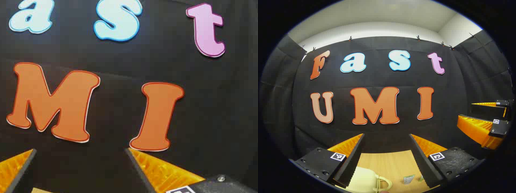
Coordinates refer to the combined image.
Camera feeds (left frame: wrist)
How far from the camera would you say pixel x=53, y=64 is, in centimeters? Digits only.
64.4
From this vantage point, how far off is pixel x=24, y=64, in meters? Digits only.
0.631
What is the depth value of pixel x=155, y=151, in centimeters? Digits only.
68.8
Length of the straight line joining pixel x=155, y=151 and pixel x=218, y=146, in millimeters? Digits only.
305
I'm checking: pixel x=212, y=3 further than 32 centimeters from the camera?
Yes
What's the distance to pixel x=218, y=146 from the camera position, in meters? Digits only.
0.711
